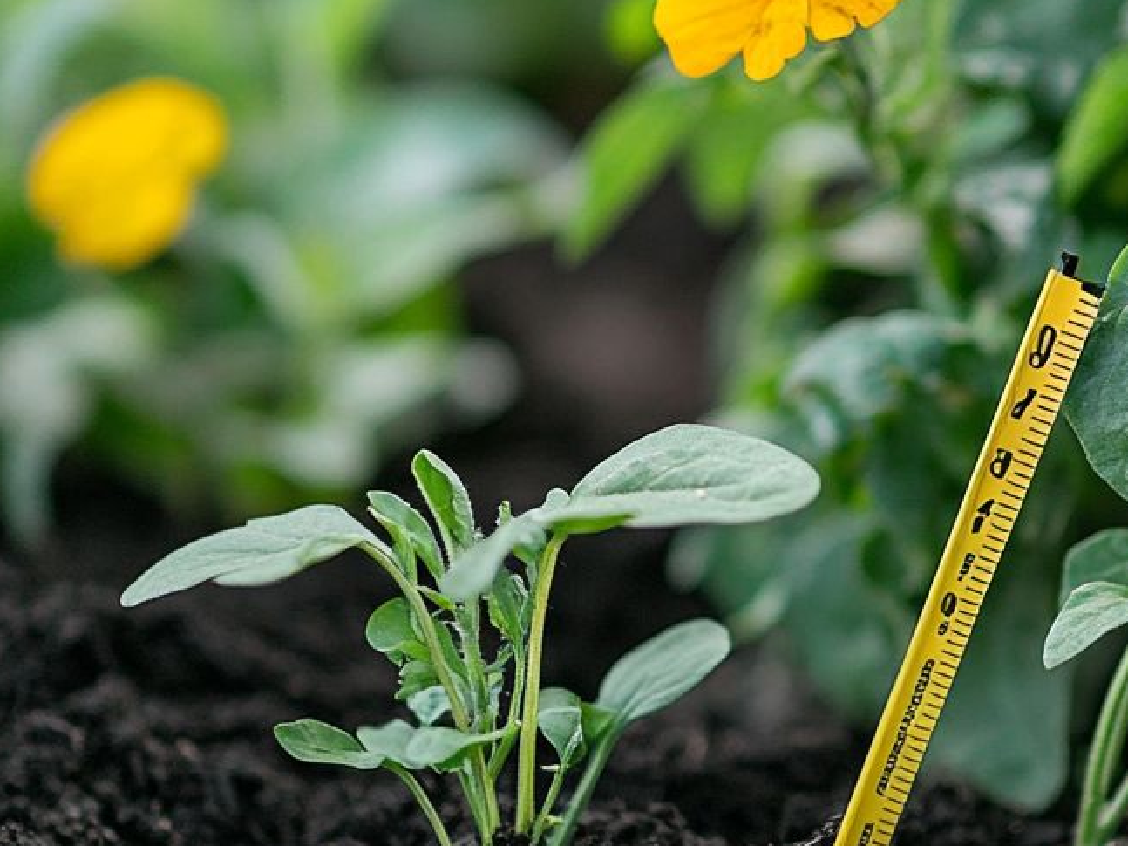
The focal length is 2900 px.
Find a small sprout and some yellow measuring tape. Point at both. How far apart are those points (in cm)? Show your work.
Small sprout: pixel (502, 623), depth ≈ 57.3 cm
Yellow measuring tape: pixel (947, 623), depth ≈ 59.2 cm
Difference in the image plane ≈ 8.8 cm
Depth difference = 59.2 − 57.3 = 1.9 cm
Straight-line distance = √(difference in the image plane² + depth difference²) = √(8.8² + 1.9²) = 9.0 cm
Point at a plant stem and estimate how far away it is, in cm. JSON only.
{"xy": [1123, 709], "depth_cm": 62.8}
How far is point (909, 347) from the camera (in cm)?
67.5
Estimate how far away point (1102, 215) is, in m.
0.702
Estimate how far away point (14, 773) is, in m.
0.661
